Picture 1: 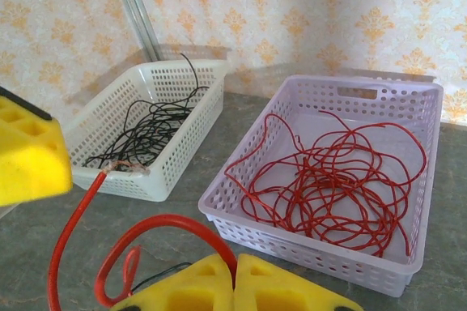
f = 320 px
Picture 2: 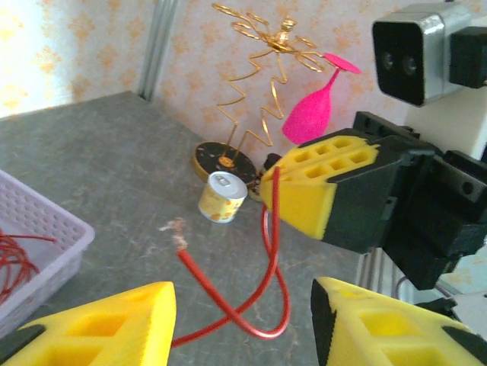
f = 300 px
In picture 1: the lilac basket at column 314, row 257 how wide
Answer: ~0.258 m
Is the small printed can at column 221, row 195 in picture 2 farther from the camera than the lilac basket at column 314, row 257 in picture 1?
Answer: yes
